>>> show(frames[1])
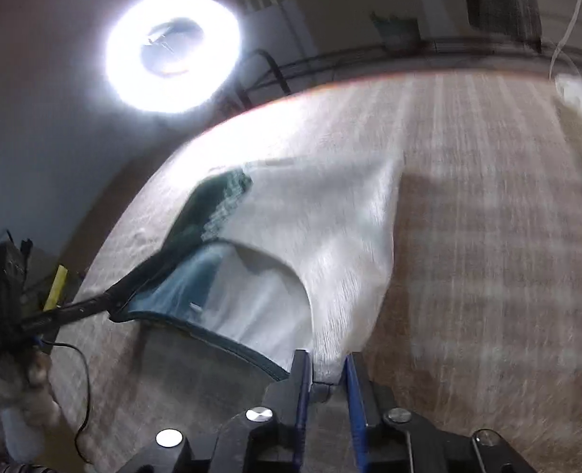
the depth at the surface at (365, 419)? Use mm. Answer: 66mm
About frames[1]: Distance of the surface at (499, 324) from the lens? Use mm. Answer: 125mm
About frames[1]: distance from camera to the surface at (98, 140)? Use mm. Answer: 2122mm
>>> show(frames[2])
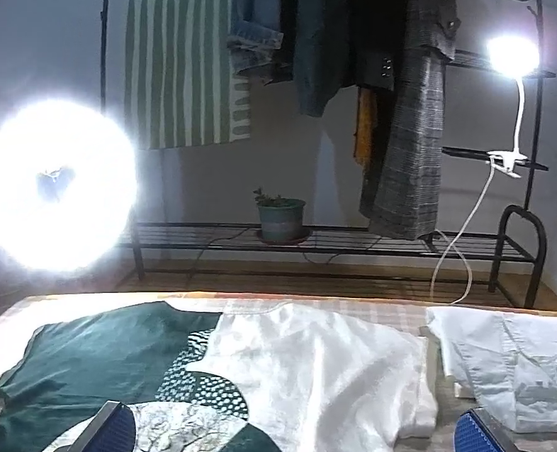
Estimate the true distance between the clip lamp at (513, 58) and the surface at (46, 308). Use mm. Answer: 1190mm
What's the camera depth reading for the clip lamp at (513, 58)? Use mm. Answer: 770mm
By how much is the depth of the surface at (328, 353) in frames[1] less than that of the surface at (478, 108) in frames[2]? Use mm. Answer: 1292mm
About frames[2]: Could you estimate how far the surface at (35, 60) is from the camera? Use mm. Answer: 1315mm
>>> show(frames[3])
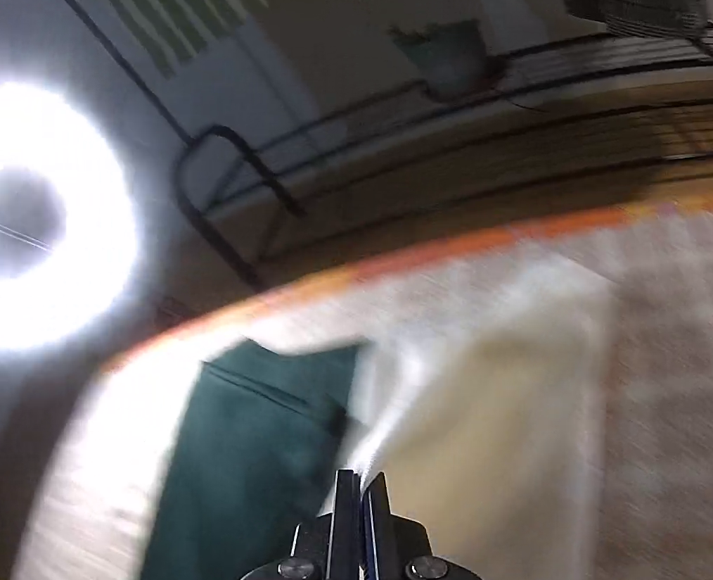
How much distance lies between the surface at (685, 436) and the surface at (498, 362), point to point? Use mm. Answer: 99mm
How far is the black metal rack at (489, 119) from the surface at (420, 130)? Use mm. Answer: 216mm
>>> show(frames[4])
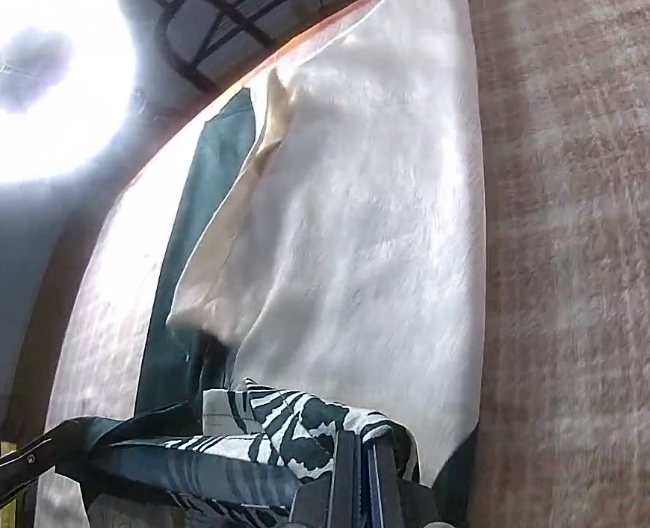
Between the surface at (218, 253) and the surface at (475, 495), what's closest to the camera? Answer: the surface at (475, 495)
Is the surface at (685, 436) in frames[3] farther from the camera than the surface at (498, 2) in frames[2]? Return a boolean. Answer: false
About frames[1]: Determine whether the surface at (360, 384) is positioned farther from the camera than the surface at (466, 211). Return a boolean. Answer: false
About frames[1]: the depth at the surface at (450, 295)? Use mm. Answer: 150mm
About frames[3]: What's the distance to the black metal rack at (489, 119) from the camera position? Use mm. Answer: 1052mm
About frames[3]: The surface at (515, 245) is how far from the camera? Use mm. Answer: 258mm
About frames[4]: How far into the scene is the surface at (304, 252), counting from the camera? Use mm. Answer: 240mm
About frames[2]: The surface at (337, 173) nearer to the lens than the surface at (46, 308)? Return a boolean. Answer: false
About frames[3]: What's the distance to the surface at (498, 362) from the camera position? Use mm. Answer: 204mm
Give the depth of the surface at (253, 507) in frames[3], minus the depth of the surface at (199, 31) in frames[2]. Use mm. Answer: -858mm
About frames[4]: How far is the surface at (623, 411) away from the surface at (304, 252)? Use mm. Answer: 170mm
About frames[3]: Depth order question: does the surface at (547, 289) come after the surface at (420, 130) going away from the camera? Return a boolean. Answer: false
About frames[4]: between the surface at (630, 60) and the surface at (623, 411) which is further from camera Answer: the surface at (630, 60)
